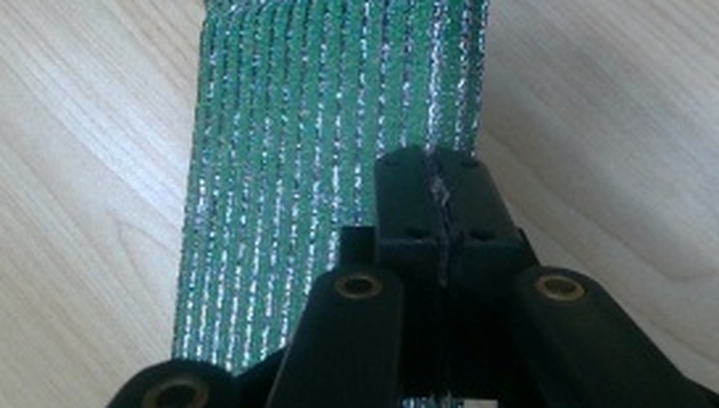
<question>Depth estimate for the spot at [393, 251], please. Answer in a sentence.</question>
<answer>Looking through the camera, the spot at [393, 251] is about 8.0 cm away.</answer>
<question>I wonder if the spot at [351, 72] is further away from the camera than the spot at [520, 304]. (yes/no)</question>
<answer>Yes</answer>
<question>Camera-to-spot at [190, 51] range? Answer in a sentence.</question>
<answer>The depth of the spot at [190, 51] is 19.9 cm.</answer>
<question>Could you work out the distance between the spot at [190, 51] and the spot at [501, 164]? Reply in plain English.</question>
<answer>Straight-line distance, the spot at [190, 51] to the spot at [501, 164]: 11.4 cm.</answer>
